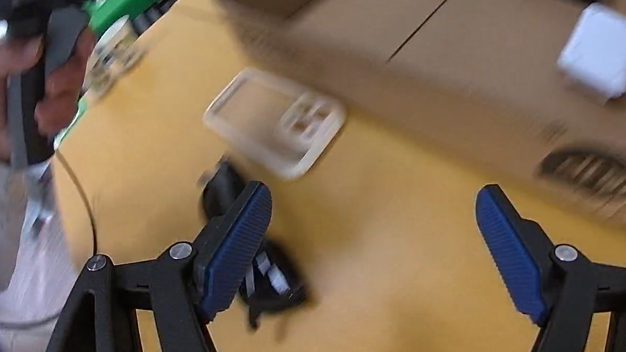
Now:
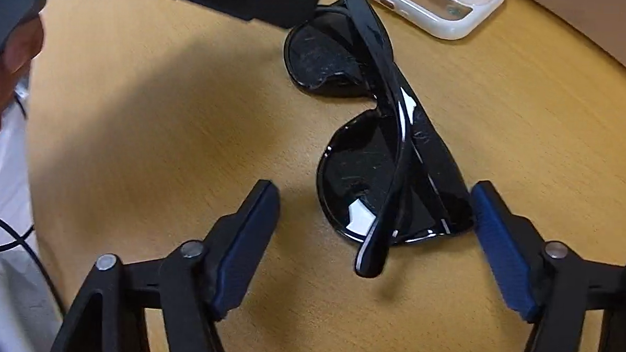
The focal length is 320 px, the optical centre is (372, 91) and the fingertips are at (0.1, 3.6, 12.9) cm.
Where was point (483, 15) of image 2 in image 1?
[318, 152]
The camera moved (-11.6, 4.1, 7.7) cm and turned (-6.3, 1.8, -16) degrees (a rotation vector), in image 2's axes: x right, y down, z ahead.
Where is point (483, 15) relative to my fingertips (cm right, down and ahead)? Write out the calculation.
In image 1: (318, 152)
Lens distortion: small
With the camera's turn undone = (318, 152) rotated by (6.3, -1.8, 16) degrees = (299, 98)
Shift in x = 299 − 483 = -184 px
Pixels from centre = 299 − 372 = -73 px
Depth = (focal length × move right − pixels from centre × move ahead) / shift = (320 × (-11.6) − (-73) × 7.7) / (-184) = (-3712 − (-562.1)) / (-184) = -3149.9 / (-184) = 17.1 cm
Right of the camera ≈ 6.3 cm
Down from the camera ≈ -4.3 cm
From the fingertips = (right, down, depth) − fingertips = (6.3, -4.3, 17.1) − (0.1, 3.6, 12.9) = (6.2, -7.9, 4.2) cm
Between the fingers? no
